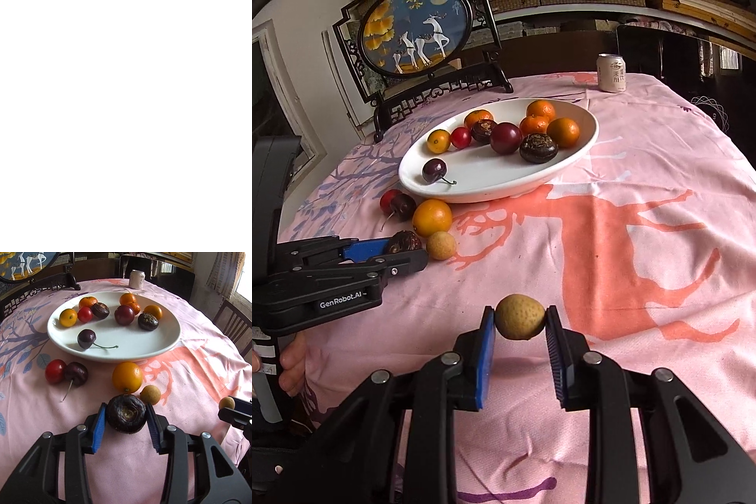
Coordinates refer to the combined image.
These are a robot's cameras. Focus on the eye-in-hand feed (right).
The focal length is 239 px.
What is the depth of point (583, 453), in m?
0.087
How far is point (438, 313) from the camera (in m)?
0.166
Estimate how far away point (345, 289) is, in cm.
10.0
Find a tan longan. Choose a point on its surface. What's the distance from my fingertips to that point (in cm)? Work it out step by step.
Where the fingertips would meet: at (523, 319), depth ≈ 12.9 cm
Tan longan: at (520, 316), depth ≈ 10.9 cm
Forward = object depth − fingertip depth = 10.9 − 12.9 = -2.0 cm
Right of the fingertips ≈ -0.2 cm
Down from the fingertips ≈ -0.7 cm
Total distance = √(forward² + right² + down²) = √((-2.0)² + (-0.2)² + (-0.7)²) = 2.1 cm
